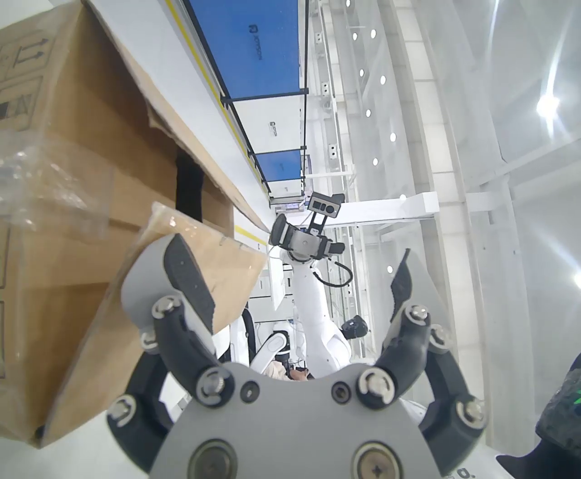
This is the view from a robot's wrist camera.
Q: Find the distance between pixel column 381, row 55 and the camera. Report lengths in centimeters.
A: 595.1 cm, roughly.
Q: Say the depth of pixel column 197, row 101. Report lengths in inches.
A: Roughly 81.8 in from the viewpoint.
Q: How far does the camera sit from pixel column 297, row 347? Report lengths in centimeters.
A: Looks like 172.4 cm.
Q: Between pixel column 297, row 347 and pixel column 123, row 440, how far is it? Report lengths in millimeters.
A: The distance is about 1853 mm.
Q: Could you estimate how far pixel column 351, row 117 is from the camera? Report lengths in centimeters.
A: It's roughly 657.1 cm from the lens.
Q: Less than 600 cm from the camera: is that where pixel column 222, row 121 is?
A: Yes
